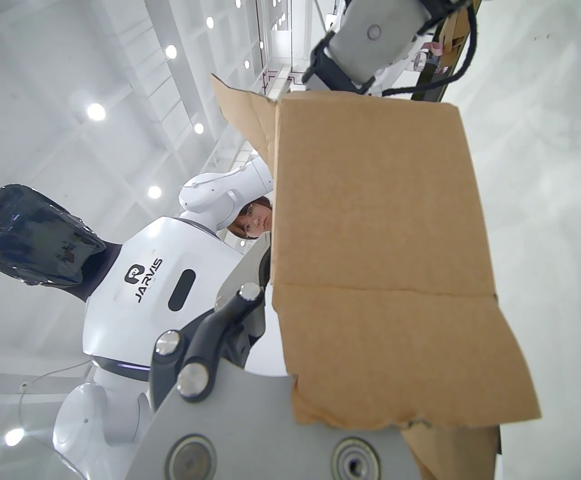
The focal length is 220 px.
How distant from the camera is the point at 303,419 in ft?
0.162

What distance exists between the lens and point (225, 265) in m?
0.409

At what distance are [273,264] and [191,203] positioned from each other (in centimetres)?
48.6

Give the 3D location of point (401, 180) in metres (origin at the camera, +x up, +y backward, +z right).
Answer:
(0.019, -0.079, 0.045)

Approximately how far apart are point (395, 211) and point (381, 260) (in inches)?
0.79

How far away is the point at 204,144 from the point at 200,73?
153.5 cm

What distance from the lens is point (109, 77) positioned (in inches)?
140.80

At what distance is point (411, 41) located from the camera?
0.414 ft

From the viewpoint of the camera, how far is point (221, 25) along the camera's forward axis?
4.719m

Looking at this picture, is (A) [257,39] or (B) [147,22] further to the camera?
(A) [257,39]

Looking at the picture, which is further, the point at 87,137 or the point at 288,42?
the point at 288,42

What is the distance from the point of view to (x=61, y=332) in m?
3.307

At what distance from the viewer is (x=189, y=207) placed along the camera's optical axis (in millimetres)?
506

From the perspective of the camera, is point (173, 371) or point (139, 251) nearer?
point (173, 371)

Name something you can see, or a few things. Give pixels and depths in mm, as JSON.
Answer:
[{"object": "carton", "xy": [377, 217], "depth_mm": 73}]

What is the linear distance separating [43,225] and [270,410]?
54.2 centimetres

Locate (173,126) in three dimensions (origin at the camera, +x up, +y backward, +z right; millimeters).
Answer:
(2226, -4555, -2292)

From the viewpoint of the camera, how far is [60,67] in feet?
9.601
